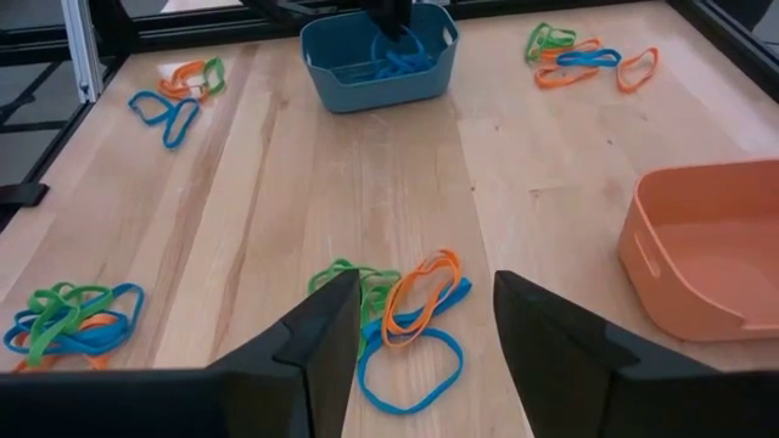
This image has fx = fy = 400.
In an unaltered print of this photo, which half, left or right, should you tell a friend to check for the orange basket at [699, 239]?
Right
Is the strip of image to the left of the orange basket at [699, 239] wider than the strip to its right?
Yes
